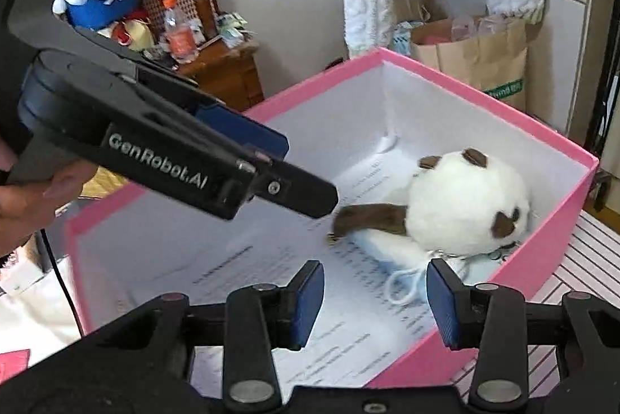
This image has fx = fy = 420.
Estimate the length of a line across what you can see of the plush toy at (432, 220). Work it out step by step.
True span ≈ 7.0 cm
Edges: (411, 181), (459, 269)
Apparent span = √((459 - 411)² + (269 - 181)²) = 100 px
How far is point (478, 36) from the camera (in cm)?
102.2
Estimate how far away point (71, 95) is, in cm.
9.8
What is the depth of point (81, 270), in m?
0.215
